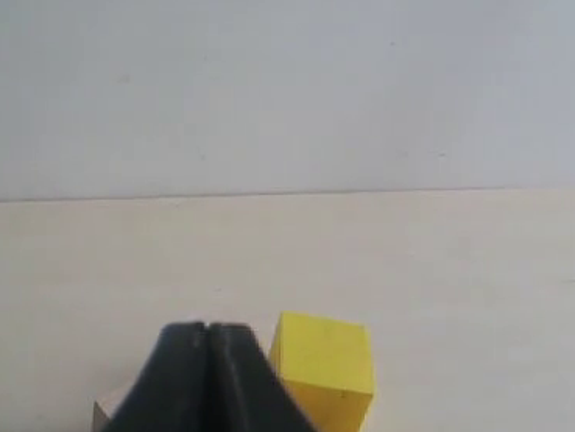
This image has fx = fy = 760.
Prompt: Do you think the point at (84, 77) or the point at (412, 217) is closer to the camera?
Response: the point at (84, 77)

Prompt: Please give distance of the point at (112, 262) from the point at (84, 77).
Response: 0.154 metres

Prompt: what depth is the point at (112, 262) at
Response: 0.622 metres

